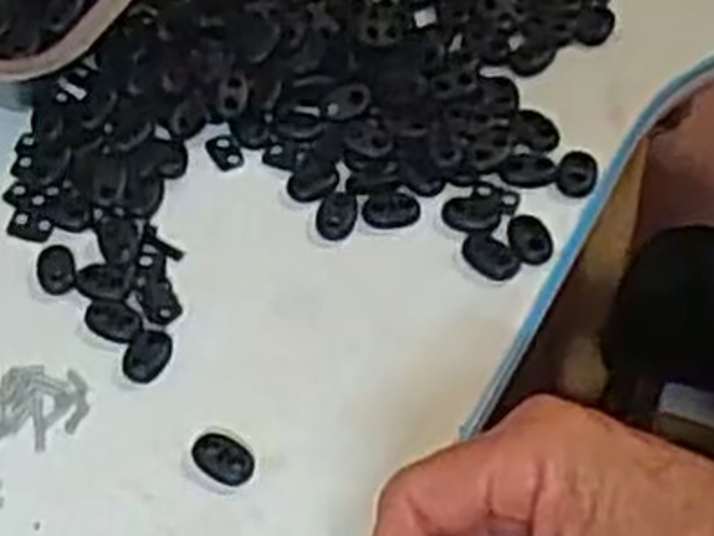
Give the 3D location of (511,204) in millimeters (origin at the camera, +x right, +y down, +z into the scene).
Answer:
(58, -24, 513)

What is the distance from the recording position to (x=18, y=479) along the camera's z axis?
0.422 m

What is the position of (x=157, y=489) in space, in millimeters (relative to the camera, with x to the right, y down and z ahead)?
(-66, 74, 424)

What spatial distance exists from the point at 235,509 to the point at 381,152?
16.3 cm

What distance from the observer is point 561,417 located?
1.157 feet

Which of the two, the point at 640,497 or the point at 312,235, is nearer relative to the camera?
the point at 640,497

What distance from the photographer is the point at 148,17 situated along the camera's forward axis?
56.4cm

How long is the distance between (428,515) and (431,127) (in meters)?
0.203

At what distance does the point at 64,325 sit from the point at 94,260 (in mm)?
30

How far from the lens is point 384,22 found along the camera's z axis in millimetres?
552

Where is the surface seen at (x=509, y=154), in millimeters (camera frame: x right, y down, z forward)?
(58, -45, 522)

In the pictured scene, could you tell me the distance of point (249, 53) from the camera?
529mm

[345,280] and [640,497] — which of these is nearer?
[640,497]

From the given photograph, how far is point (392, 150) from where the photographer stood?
517mm

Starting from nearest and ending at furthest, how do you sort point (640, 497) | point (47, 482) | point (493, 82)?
point (640, 497) < point (47, 482) < point (493, 82)

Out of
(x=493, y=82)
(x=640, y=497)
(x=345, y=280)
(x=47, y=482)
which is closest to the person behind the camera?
(x=640, y=497)

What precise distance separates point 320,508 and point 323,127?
0.168 meters

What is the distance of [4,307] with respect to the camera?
465 millimetres

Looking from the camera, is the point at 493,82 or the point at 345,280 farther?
the point at 493,82

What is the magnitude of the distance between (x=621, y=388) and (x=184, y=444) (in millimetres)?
531

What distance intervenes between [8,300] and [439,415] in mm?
162

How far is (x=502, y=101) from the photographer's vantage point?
54.1cm

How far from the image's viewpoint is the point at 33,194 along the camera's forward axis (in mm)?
497
